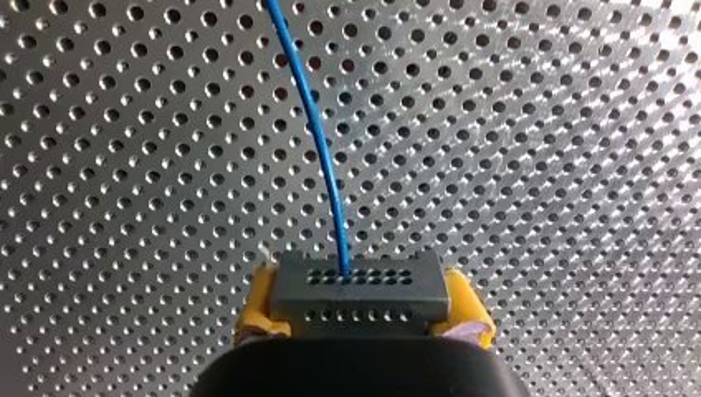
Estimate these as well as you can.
**Question:** How far is point column 70, row 207 from me, looking through this camera?
a: 330 mm
b: 207 mm
c: 840 mm
d: 526 mm
**Answer:** a

**Question:** How far is point column 548, row 187 from me, looking through this camera?
a: 244 mm
b: 356 mm
**Answer:** b

**Question:** How far is point column 248, row 75 from me, looking through this camera?
a: 299 mm
b: 625 mm
c: 1306 mm
d: 143 mm
**Answer:** a

**Question:** How far is point column 572, row 316 from me, looking through this camera?
a: 417 mm
b: 210 mm
**Answer:** a

**Question:** How far is point column 508, row 164 from me, looking through this camera?
a: 901 mm
b: 349 mm
c: 561 mm
**Answer:** b

**Question:** How far is point column 161, row 379 from me, looking through this camera?
a: 669 mm
b: 409 mm
**Answer:** b

**Question:** Work out how far point column 473, row 58 is from the camera's viewpoint.
a: 659 mm
b: 307 mm
**Answer:** b

